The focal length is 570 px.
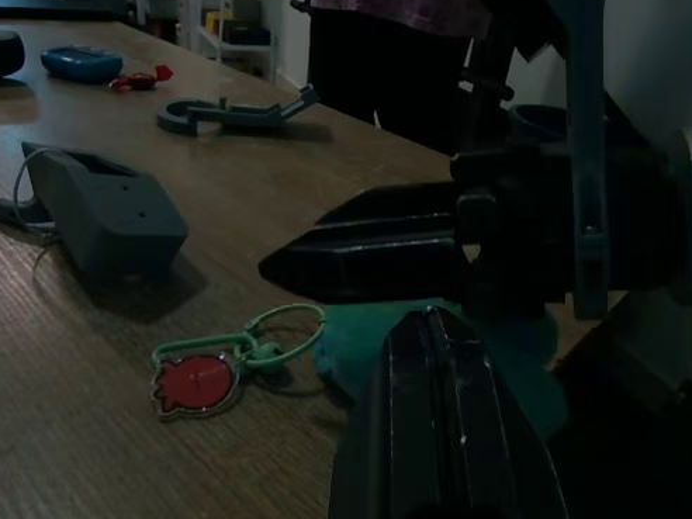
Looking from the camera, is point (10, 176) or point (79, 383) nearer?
point (79, 383)

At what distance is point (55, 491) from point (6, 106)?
1.425 ft

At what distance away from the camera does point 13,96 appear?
1.797ft

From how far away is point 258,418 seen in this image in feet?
0.767

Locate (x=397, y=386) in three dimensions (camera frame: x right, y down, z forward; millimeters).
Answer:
(7, 18, 80)

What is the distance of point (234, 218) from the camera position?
1.244ft

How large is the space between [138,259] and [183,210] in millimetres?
92

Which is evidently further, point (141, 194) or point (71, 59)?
point (71, 59)

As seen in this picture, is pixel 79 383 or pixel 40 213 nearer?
pixel 79 383

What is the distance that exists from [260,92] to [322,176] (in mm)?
225

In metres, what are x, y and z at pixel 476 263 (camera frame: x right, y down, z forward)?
(0.043, 0.001, 0.186)

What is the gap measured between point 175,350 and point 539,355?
160mm

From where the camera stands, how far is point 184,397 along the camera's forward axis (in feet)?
0.788

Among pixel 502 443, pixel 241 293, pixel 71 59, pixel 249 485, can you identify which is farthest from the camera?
pixel 71 59

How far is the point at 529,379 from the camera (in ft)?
0.601

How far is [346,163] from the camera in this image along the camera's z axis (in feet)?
1.584

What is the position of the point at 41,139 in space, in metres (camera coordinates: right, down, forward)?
(-0.236, -0.093, 0.463)

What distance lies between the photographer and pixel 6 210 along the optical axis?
0.349 m

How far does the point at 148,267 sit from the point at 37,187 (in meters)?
0.093

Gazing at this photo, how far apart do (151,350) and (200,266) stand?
7.4 cm

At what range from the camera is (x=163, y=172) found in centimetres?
43.4

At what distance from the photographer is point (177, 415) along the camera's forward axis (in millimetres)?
232

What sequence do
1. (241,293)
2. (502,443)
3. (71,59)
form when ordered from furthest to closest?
(71,59), (241,293), (502,443)
